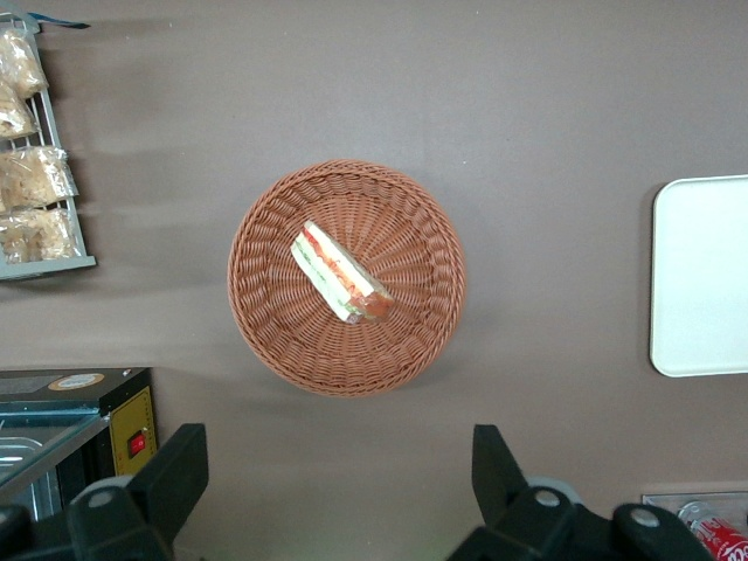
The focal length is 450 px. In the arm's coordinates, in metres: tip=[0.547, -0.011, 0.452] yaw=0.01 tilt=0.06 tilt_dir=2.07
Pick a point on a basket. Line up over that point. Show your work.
Basket: pixel (382, 216)
Where the gripper would land: (372, 300)
Offset right in the picture ≈ 0.010 m
Offset up in the picture ≈ 0.092 m
Picture right, in the arm's axes = (cos(yaw), sin(yaw)) = (cos(0.01), sin(0.01)) = (1.000, 0.010)
Picture up, in the arm's axes = (-sin(yaw), cos(yaw)) = (-0.010, 1.000)
Move = offset right · picture right + offset up · picture up = 0.010 · (1.000, 0.010) + 0.092 · (-0.010, 1.000) = (0.009, 0.092) m
New position = tip + move = (0.547, -0.011) + (0.009, 0.092) = (0.556, 0.081) m
Distance to move = √(0.009² + 0.092²) = 0.092 m
Lined up before moving (within 0.02 m)? 0.092 ≥ 0.02, so no
